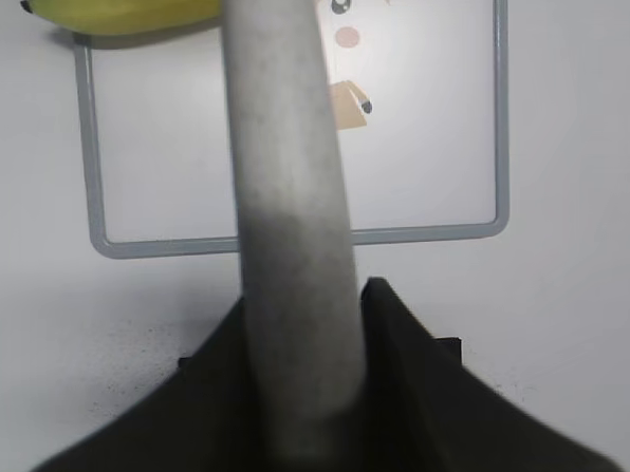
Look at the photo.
Operator: Based on this photo, what's the distance between pixel (7, 403) and the handle at (290, 189)? I need it in centimetres. Roughly is fine.
Robot: 28 cm.
Operator: What's the length of the vector from pixel (243, 313) to pixel (556, 18)? I need it in centimetres. Roughly is fine.
Robot: 27 cm.
Operator: Figure out the depth difference between pixel (535, 225) and the closer pixel (283, 267)
I need it in centimetres. Roughly is fine.
Robot: 22 cm.
Operator: how far is it pixel (261, 219) to pixel (318, 182)
I need it in centimetres. Roughly is fine.
Robot: 1 cm.
Operator: What's the camera's distance to pixel (556, 18)? I need it in centimetres. Roughly is fine.
Robot: 28 cm.
Operator: Depth estimate for the handle at (290, 189), please. I need it in centimetres. Roughly is fine.
Robot: 8 cm.
